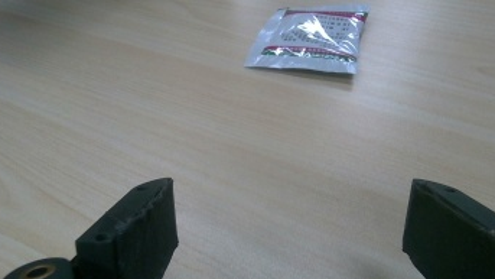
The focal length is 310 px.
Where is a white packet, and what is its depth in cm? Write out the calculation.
Position in the image: (309, 36)
Opposite edges: (260, 33), (358, 39)
Span in pixels = sqrt((358 - 260)^2 + (39 - 33)^2) = 98 px
Actual span: about 6.7 cm
Distance = focal length * actual span / span in pixels = 310 * 6.7 / 98 = 21.2 cm
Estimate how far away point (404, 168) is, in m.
0.144
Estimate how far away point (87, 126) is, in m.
0.170
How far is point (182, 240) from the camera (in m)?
0.126
